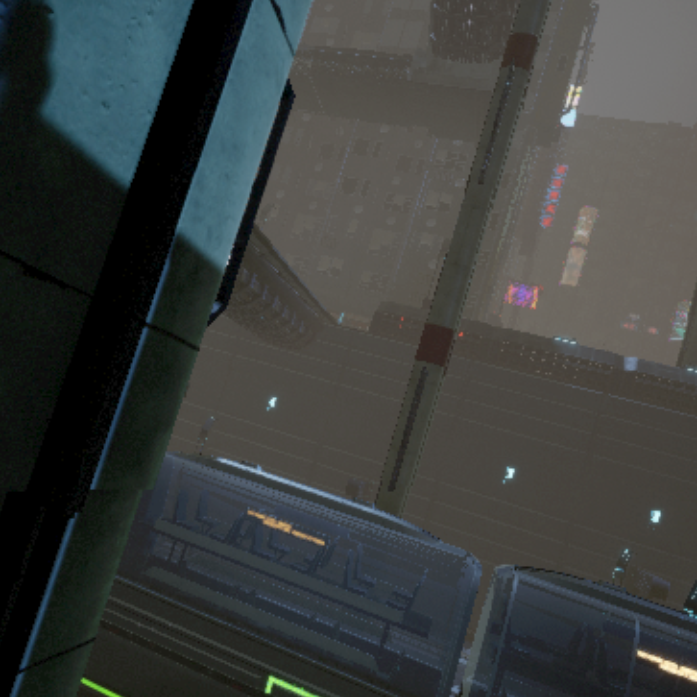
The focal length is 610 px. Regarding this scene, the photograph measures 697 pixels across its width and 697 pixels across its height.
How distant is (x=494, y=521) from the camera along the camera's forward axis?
28.4 metres

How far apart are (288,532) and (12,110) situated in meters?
11.5

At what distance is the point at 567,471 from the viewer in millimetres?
28459

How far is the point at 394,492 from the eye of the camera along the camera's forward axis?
16.7 m

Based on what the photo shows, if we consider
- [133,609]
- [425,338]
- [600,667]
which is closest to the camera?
[600,667]

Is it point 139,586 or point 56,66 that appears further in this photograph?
point 139,586

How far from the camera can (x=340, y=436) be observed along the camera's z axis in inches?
1207

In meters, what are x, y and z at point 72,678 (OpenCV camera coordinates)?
(-1.59, 1.89, 3.33)

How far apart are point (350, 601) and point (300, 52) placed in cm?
3268

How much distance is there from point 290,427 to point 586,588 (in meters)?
20.6

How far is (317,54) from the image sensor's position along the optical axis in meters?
35.8

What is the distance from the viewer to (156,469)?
3.60 m

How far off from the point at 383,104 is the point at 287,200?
10.5 meters

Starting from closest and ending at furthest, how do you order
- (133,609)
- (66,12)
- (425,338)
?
(66,12) → (133,609) → (425,338)

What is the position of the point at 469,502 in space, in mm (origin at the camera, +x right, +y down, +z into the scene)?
(5507, 7182, 28719)

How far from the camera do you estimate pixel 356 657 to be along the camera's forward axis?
1179 centimetres

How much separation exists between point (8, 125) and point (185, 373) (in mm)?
1862

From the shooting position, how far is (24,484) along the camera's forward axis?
99.0 inches

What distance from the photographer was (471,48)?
30.3 metres

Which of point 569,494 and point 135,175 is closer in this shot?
point 135,175

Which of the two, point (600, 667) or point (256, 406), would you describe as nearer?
point (600, 667)

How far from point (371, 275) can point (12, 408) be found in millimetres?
42152

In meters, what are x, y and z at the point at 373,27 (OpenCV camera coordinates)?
(1.69, -24.27, 48.10)
